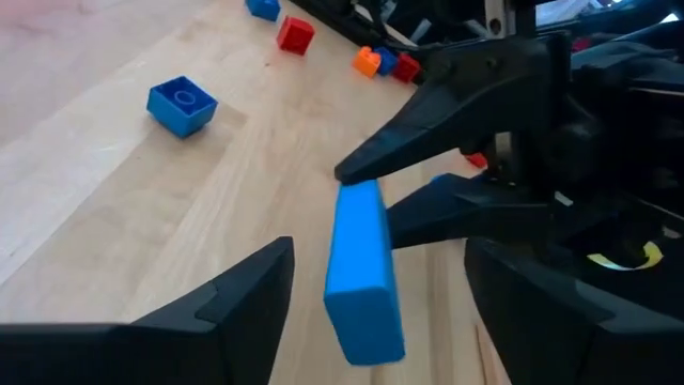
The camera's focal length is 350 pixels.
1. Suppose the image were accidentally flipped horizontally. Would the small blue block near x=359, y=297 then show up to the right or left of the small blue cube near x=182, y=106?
left
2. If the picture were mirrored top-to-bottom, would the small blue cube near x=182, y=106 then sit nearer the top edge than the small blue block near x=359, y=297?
no
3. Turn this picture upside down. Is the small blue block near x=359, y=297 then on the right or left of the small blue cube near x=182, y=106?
left
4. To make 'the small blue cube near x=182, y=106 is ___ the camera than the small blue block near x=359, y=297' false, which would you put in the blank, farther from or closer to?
closer to
